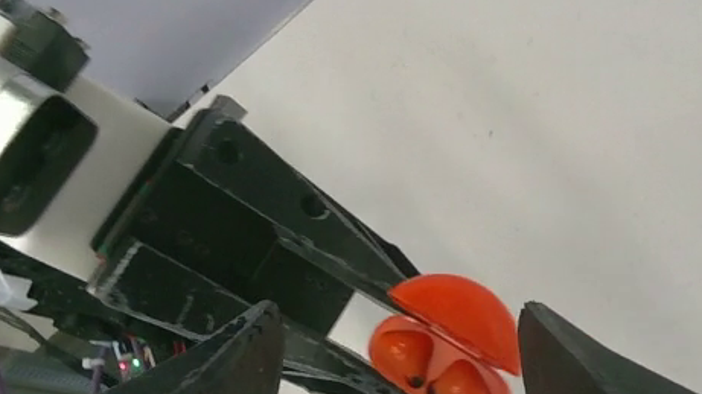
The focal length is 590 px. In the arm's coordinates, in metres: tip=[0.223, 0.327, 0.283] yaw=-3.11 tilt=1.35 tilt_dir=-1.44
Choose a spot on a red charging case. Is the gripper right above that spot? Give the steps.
Red charging case: pixel (443, 352)
Going straight down, the gripper lands at: (448, 344)
Offset right in the picture ≈ -0.004 m
Offset up in the picture ≈ 0.000 m
Picture right, in the arm's axes = (cos(yaw), sin(yaw)) = (cos(-3.11), sin(-3.11)) = (-1.000, -0.032)
Picture up, in the arm's axes = (-sin(yaw), cos(yaw)) = (0.032, -1.000)
Move = offset right × picture right + offset up × picture up = -0.004 × (-1.000, -0.032) + 0.000 × (0.032, -1.000) = (0.004, 0.000) m
Target = tip + move = (0.223, 0.327) + (0.004, 0.000) = (0.227, 0.327) m
Length of the move = √(0.004² + 0.000²) = 0.004 m
Lined up (within 0.02 m)? 0.004 < 0.02, so yes
